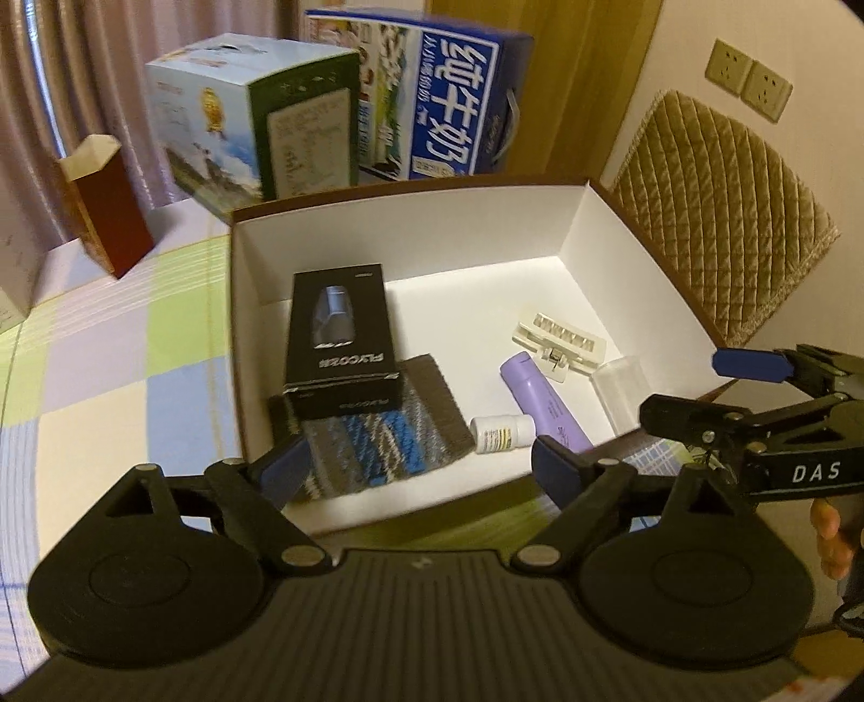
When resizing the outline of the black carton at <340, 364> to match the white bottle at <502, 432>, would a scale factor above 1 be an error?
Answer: yes
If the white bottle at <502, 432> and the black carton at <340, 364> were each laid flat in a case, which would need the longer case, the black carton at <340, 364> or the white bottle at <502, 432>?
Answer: the black carton
